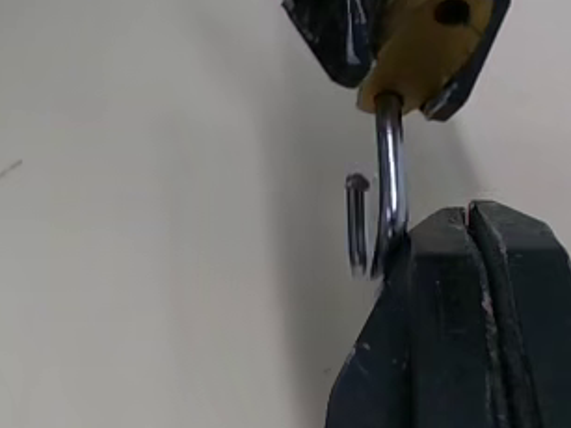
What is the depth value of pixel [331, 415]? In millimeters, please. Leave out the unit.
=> 66
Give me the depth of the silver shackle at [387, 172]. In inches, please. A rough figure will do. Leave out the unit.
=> 4
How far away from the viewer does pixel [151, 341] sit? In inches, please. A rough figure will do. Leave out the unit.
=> 8
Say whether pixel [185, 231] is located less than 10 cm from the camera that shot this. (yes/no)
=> no
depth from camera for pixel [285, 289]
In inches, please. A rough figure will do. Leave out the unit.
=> 9
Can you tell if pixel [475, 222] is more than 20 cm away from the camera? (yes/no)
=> no
